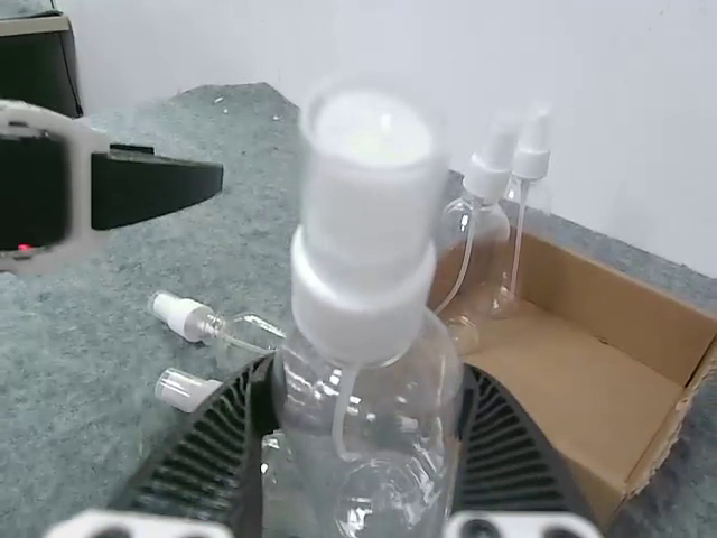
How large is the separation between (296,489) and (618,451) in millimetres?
178

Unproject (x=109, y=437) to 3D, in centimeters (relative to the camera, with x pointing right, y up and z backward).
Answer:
(-13.4, -8.7, -26.2)

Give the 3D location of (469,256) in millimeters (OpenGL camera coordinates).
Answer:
(61, 8, -305)

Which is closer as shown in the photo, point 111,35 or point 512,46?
point 512,46

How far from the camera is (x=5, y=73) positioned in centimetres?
111.0

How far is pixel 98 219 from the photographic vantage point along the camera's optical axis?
0.539 ft

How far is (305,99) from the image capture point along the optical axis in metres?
0.70

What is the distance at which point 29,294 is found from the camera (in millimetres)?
347

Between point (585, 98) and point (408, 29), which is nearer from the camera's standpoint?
point (585, 98)

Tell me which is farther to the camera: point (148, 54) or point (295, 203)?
point (148, 54)

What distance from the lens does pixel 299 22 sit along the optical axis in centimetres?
64.8

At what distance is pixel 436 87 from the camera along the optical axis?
21.67 inches

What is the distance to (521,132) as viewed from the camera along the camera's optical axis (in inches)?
12.02

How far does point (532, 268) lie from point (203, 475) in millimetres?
320

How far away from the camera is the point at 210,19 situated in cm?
77.0

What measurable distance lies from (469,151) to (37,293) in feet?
1.38

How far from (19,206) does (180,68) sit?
2.716 ft
